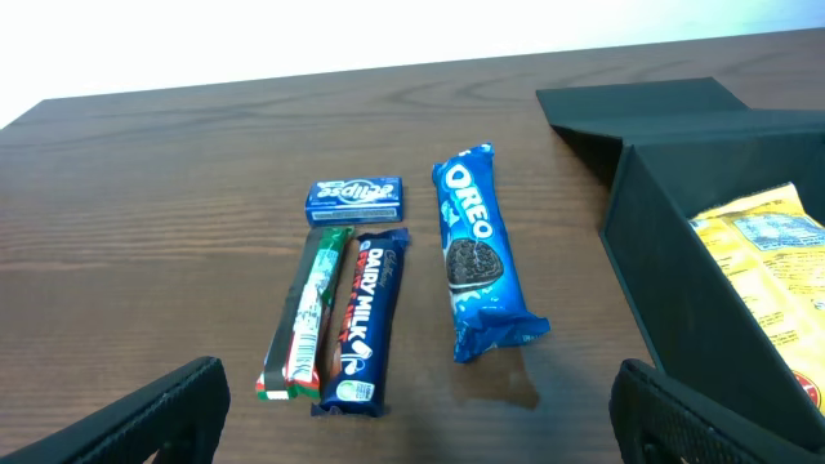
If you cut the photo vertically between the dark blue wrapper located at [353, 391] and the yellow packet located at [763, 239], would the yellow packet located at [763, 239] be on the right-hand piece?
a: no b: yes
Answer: b
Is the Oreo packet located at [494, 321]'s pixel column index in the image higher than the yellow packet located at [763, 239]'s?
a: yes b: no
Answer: b
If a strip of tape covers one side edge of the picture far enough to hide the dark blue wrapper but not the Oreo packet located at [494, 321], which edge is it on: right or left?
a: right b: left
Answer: b
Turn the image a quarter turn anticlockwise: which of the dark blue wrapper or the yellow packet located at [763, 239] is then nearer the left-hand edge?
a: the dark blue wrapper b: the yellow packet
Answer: b
